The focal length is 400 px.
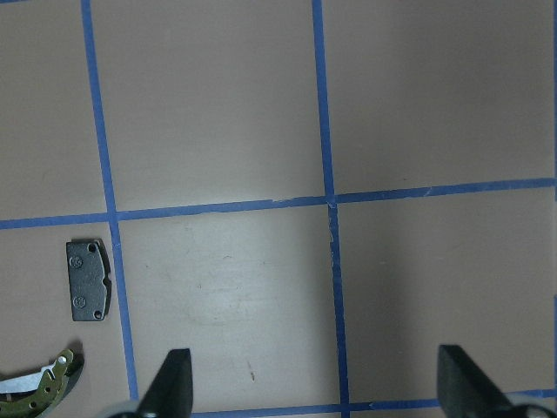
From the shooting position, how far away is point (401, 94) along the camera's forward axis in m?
0.423

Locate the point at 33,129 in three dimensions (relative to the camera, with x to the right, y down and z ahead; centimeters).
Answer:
(-26.9, -8.8, 43.8)

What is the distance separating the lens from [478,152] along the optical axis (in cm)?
42.7

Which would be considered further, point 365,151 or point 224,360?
point 224,360

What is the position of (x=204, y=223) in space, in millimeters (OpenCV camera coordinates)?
(-84, 14, 444)

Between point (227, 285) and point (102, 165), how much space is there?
0.190 m

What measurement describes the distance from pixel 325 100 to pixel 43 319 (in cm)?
40.1

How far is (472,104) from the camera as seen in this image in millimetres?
422

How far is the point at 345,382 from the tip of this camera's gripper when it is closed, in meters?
0.334

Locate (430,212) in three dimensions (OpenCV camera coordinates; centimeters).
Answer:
(16.1, 0.2, 43.5)

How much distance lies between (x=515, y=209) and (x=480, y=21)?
0.655 feet

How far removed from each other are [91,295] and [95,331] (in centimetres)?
4.6

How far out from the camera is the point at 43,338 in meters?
0.463

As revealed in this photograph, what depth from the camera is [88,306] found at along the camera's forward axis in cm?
44.6

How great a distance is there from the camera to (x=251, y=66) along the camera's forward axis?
0.425 metres

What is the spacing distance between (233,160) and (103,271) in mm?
188

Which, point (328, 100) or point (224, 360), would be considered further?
point (224, 360)

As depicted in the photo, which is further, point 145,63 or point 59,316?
point 59,316

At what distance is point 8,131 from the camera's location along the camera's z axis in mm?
439

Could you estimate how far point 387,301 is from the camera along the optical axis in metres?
0.447

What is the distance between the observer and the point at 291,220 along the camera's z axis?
0.441m

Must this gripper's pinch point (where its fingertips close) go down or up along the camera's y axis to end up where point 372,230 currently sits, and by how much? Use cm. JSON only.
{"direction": "up", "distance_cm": 3.6}

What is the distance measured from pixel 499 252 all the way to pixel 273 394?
0.297 meters

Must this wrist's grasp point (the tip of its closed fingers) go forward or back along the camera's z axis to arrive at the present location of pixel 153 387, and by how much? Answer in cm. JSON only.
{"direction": "back", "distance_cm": 4.2}

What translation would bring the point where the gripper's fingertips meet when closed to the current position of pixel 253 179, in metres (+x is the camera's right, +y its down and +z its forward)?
(-0.042, -0.091, 0.277)
